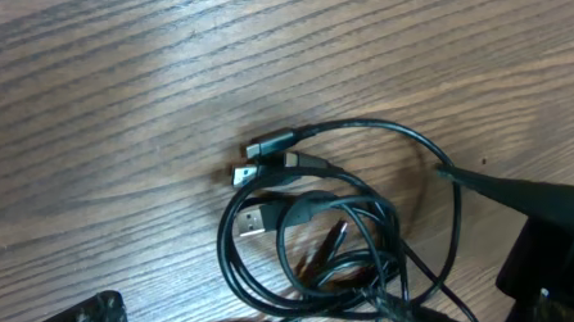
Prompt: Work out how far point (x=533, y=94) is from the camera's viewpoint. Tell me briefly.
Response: Measured from the camera, point (x=533, y=94) is 30 centimeters away.

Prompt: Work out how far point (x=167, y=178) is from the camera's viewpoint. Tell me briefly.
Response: Measured from the camera, point (x=167, y=178) is 23 centimeters away.

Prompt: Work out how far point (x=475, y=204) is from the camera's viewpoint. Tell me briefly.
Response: Measured from the camera, point (x=475, y=204) is 31 centimeters away.

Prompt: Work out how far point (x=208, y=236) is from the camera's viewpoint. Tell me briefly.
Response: Measured from the camera, point (x=208, y=236) is 25 centimeters away.

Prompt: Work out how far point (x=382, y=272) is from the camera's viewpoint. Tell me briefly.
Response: Measured from the camera, point (x=382, y=272) is 27 centimeters away.

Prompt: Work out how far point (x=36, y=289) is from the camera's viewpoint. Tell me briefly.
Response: Measured from the camera, point (x=36, y=289) is 22 centimeters away.

